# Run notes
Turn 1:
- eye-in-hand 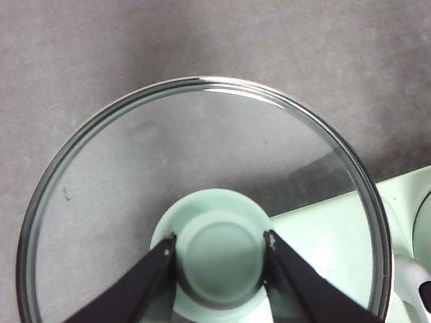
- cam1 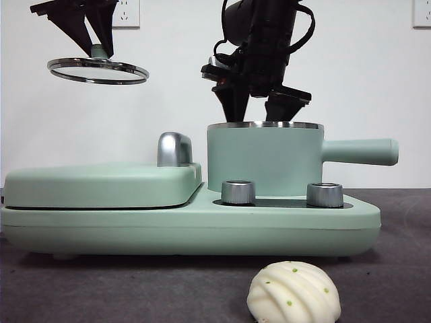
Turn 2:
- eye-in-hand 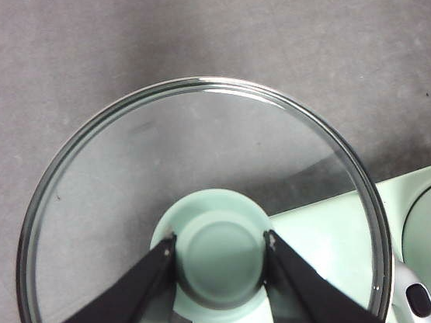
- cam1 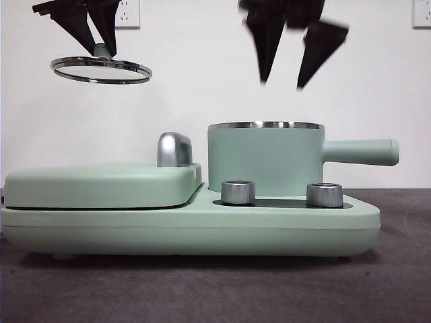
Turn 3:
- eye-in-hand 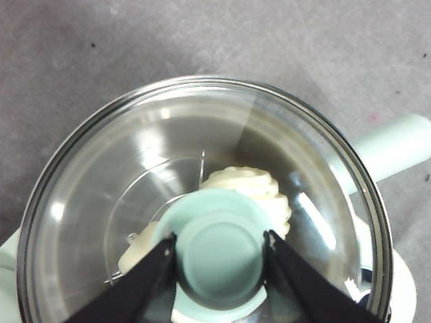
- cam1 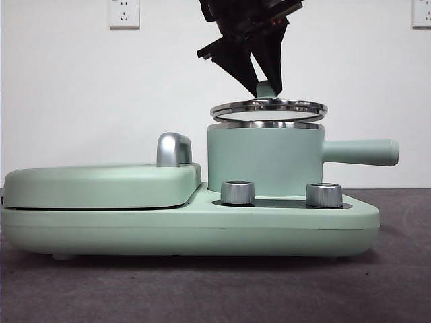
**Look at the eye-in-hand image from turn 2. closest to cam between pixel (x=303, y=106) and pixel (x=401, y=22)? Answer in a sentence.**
Of pixel (x=303, y=106) and pixel (x=401, y=22), the one in front from the camera's view is pixel (x=303, y=106).

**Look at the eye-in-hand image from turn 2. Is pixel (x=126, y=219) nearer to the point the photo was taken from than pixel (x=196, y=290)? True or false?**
False.

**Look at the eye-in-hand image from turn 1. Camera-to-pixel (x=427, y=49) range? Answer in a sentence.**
The estimated depth of pixel (x=427, y=49) from the camera is 448 millimeters.

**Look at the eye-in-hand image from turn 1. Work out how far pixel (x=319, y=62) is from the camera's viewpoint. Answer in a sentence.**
Pixel (x=319, y=62) has a depth from the camera of 438 millimeters.

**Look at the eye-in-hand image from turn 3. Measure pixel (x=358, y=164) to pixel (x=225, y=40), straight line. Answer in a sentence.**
The distance separating pixel (x=358, y=164) and pixel (x=225, y=40) is roughly 224 millimeters.

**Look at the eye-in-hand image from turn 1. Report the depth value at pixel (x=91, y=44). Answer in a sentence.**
In camera coordinates, pixel (x=91, y=44) has a depth of 428 millimeters.

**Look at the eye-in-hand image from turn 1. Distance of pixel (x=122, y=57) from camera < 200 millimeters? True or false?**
False.

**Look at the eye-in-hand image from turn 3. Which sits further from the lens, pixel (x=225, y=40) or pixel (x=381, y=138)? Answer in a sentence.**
When pixel (x=381, y=138) and pixel (x=225, y=40) are compared by camera distance, the farther is pixel (x=225, y=40).

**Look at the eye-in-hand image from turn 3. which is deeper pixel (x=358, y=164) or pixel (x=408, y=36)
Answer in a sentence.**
When pixel (x=358, y=164) and pixel (x=408, y=36) are compared by camera distance, the farther is pixel (x=408, y=36).

